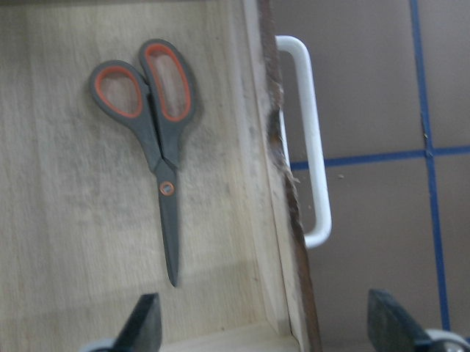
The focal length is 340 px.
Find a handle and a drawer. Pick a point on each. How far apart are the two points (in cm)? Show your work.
Handle: pixel (289, 44), depth ≈ 26.1 cm
Drawer: pixel (82, 252), depth ≈ 26.5 cm
Offset in the image plane ≈ 22.7 cm
Depth offset = 26.5 - 26.1 = 0.4 cm
Distance = √(offset in the image plane² + depth offset²) = √(22.7² + 0.4²) = 22.7 cm
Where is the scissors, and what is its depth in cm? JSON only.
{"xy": [164, 109], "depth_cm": 27.0}
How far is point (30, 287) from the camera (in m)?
0.258
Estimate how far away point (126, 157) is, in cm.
27.2
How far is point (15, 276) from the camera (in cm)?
25.6
